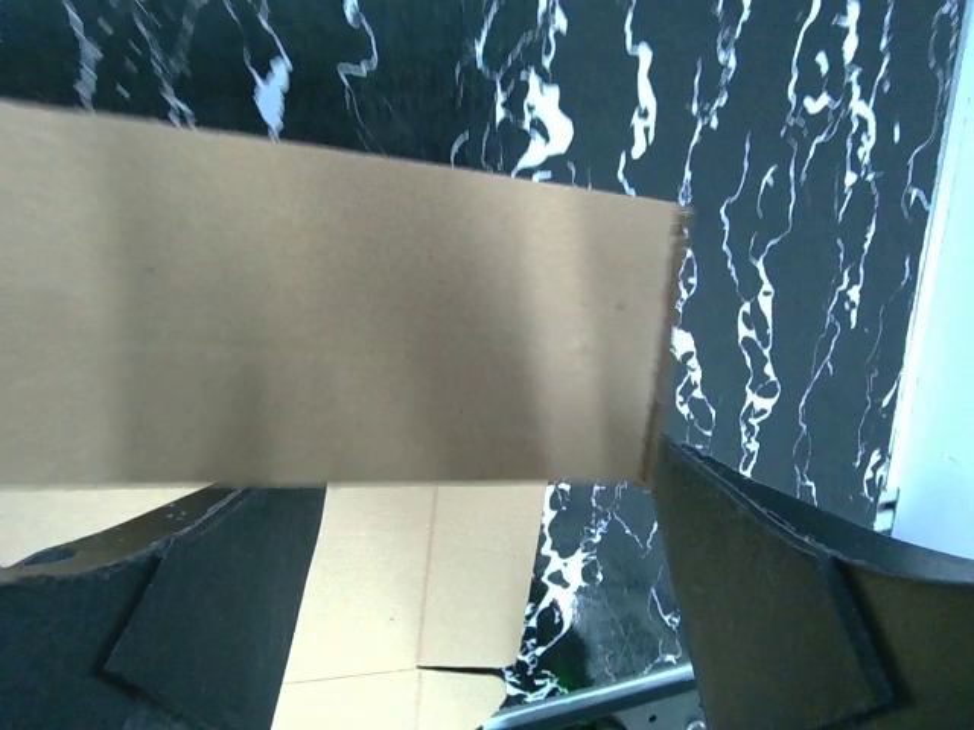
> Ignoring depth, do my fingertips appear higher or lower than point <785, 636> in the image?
Higher.
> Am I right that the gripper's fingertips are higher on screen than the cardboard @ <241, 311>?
No.
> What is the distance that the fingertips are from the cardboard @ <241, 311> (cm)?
About 6.9 cm.
